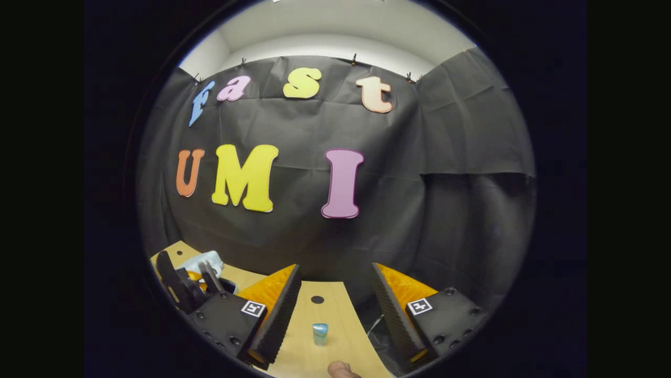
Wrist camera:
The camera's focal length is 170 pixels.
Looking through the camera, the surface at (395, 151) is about 76.8 centimetres away.
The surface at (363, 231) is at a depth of 77.6 centimetres.
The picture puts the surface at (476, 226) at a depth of 53.0 centimetres.
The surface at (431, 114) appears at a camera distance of 70.4 centimetres.
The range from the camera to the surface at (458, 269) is 57.1 centimetres.
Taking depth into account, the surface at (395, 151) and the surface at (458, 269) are 70.4 centimetres apart.
